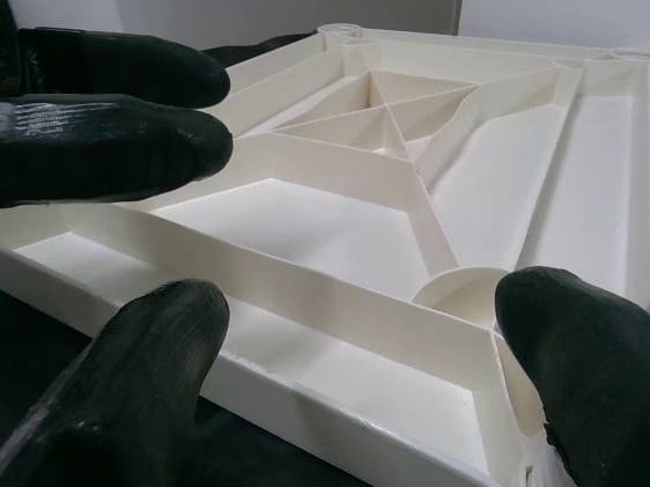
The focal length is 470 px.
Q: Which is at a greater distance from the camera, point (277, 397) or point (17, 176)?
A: point (277, 397)
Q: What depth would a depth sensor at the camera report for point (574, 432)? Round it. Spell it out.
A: seven centimetres
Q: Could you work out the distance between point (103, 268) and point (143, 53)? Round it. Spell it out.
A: ten centimetres
